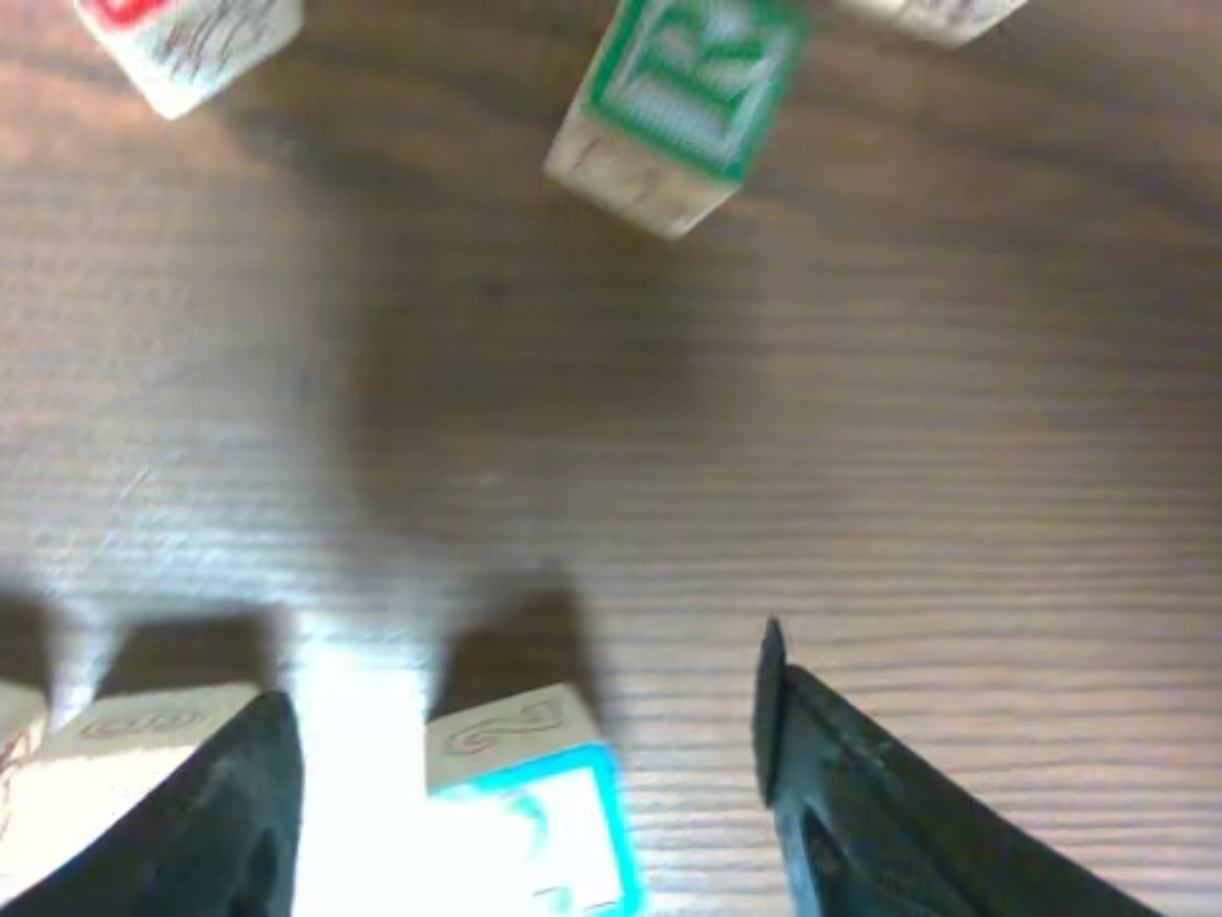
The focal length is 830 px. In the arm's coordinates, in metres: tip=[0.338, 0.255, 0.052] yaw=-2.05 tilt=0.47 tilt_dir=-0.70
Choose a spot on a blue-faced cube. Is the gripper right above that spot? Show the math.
Blue-faced cube: at (518, 755)
Going straight down, the gripper lands at: (480, 650)
Gap right in the picture ≈ 0.005 m
Gap up in the picture ≈ -0.011 m
Picture right, in the arm's axes = (cos(yaw), sin(yaw)) = (cos(-2.05), sin(-2.05)) = (-0.461, -0.887)
Picture up, in the arm's axes = (-sin(yaw), cos(yaw)) = (0.887, -0.461)
Move = gap right * picture right + gap up * picture up = 0.005 * (-0.461, -0.887) + (-0.011) * (0.887, -0.461) = (-0.012, 0.001) m
New position = tip + move = (0.338, 0.255) + (-0.012, 0.001) = (0.326, 0.256) m
Length of the move = sqrt((-0.012)^2 + 0.001^2) = 0.012 m
Lined up (within 0.02 m)? 0.012 < 0.02, so yes
